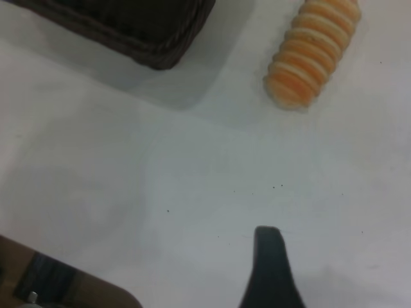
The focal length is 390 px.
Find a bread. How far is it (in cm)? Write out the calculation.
Location: (313, 51)
Endpoints: (285, 35), (338, 63)
Span in pixels = sqrt((338 - 285)^2 + (63 - 35)^2) = 60 px
Physical span ≈ 6.3 cm
Depth = focal length * physical span / span in pixels = 390 * 6.3 / 60 = 41.0 cm
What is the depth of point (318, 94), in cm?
40.8
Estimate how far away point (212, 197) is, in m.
0.41
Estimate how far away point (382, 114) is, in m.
0.42
